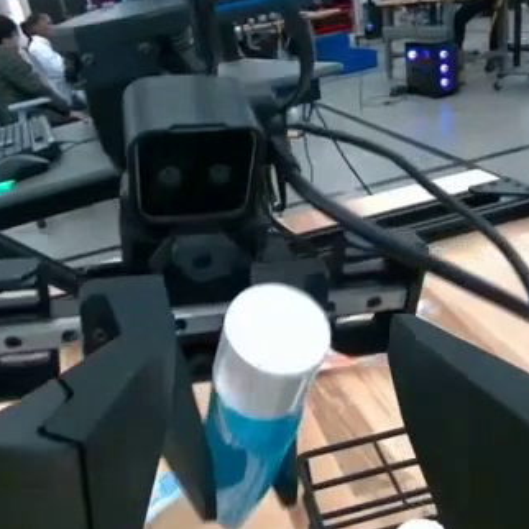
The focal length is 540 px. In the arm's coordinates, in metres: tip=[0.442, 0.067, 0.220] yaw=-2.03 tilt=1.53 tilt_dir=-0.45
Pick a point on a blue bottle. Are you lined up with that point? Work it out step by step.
Blue bottle: at (273, 347)
Where the gripper would land, going straight down: (285, 349)
Offset right in the picture ≈ -0.003 m
Offset up in the picture ≈ 0.001 m
Picture right, in the arm's axes = (cos(yaw), sin(yaw)) = (cos(-2.03), sin(-2.03)) = (-0.443, -0.896)
Picture up, in the arm's axes = (-sin(yaw), cos(yaw)) = (0.896, -0.443)
Move = offset right × picture right + offset up × picture up = -0.003 × (-0.443, -0.896) + 0.001 × (0.896, -0.443) = (0.002, 0.002) m
Goal = tip + move = (0.442, 0.067) + (0.002, 0.002) = (0.444, 0.069) m
Distance to move = √(0.002² + 0.002²) = 0.003 m
Lined up (within 0.02 m)? 0.003 < 0.02, so yes
